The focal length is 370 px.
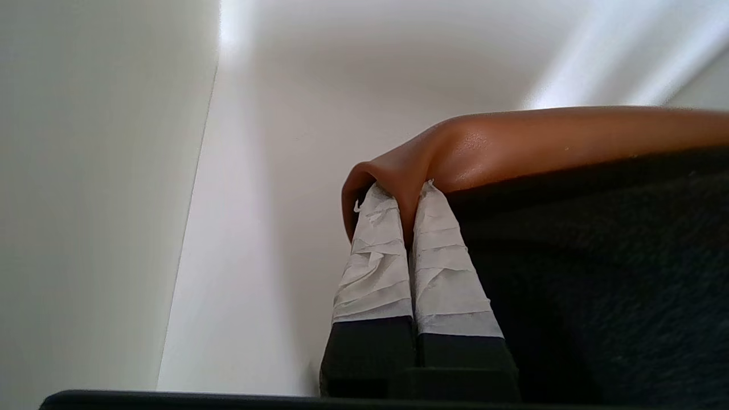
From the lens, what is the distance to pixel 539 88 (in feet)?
1.877
